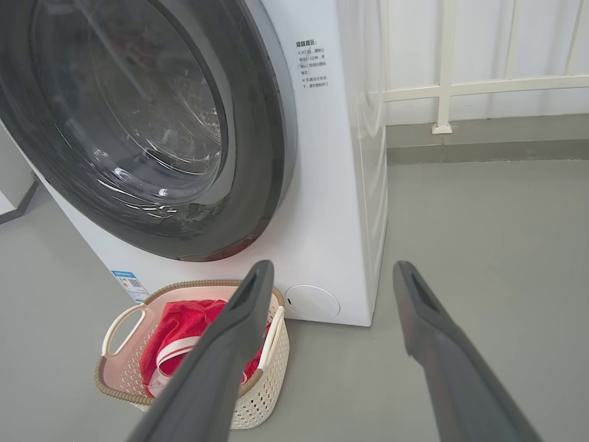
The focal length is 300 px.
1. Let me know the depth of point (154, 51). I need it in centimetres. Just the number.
36.2
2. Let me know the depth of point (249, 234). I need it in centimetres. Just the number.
41.2
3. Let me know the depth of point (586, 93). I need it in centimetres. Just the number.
87.1
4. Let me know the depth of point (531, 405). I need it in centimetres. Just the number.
36.9
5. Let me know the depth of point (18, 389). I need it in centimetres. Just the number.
61.7
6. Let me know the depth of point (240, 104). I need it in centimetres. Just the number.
31.5
